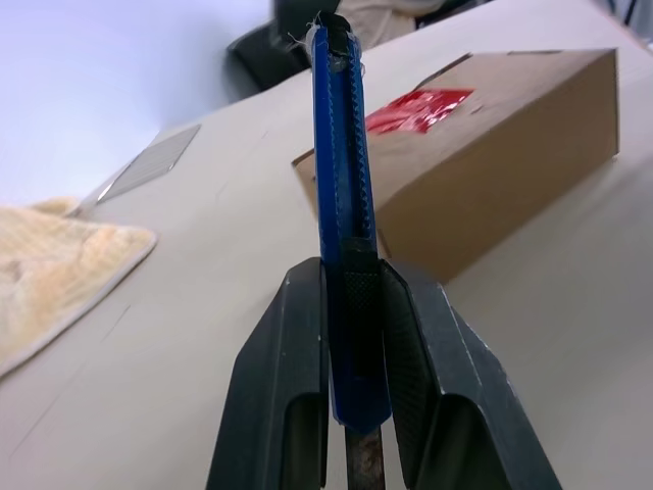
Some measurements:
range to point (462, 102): 8.4 in
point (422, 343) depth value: 2.5 in
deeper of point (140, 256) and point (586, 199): Point (140, 256)
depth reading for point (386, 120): 9.5 in
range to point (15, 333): 13.8 in
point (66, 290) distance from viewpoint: 15.1 in
